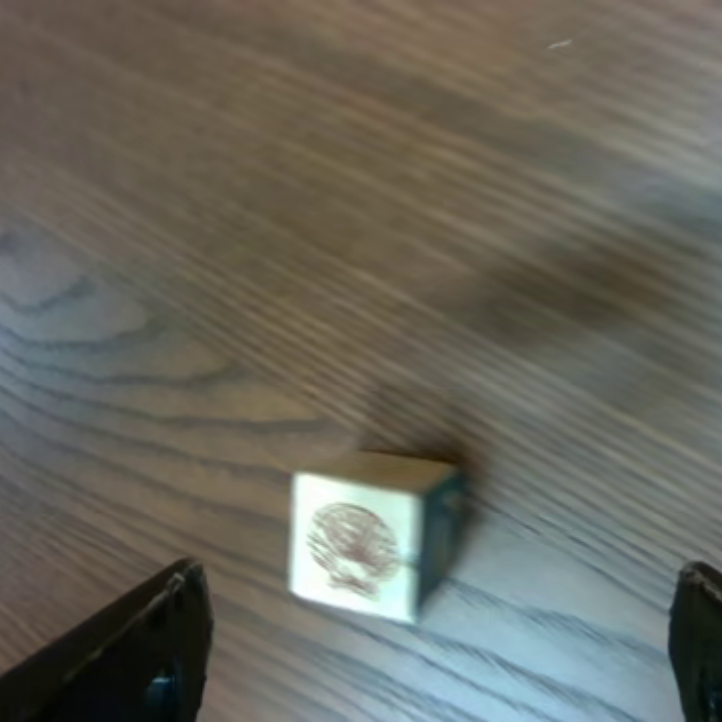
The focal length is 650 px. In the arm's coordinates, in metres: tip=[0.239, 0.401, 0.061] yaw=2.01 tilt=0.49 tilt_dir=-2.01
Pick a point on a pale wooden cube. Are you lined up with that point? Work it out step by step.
Pale wooden cube: pixel (374, 500)
Spot straight below the gripper: (527, 485)
Offset right in the picture ≈ -0.027 m
Offset up in the picture ≈ 0.001 m
Picture right, in the arm's axes = (cos(yaw), sin(yaw)) = (cos(2.01), sin(2.01)) = (-0.425, 0.905)
Picture up, in the arm's axes = (-sin(yaw), cos(yaw)) = (-0.905, -0.425)
Move = offset right × picture right + offset up × picture up = -0.027 × (-0.425, 0.905) + 0.001 × (-0.905, -0.425) = (0.011, -0.025) m
Target = tip + move = (0.239, 0.401) + (0.011, -0.025) = (0.250, 0.376) m
Length of the move = √(0.011² + (-0.025)²) = 0.027 m
Lined up (within 0.02 m)? 0.027 ≥ 0.02, so no
